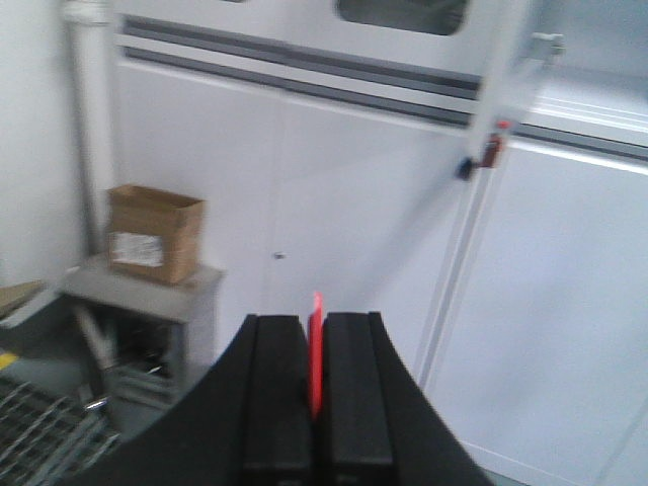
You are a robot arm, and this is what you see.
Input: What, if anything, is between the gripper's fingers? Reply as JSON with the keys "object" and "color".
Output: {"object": "thin, narrow item", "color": "red"}
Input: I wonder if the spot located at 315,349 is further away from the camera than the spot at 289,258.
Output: No.
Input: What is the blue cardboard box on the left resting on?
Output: The cardboard box is brown, not blue, and it rests on a grey stand.
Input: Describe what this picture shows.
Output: A gripper with dark fingers points toward large white panels, with a cardboard box on a grey stand and a wire rack off to the left.
